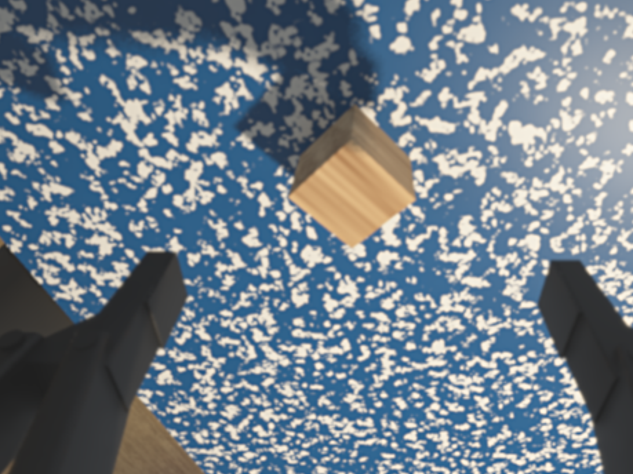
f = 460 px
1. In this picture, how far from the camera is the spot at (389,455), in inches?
12.4in.
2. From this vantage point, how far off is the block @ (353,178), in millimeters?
154mm.
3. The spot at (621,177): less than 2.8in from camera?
No.
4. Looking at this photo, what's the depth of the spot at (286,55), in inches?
6.4in.
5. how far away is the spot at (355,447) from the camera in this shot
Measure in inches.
12.3in.
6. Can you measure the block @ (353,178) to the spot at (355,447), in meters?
0.225m.
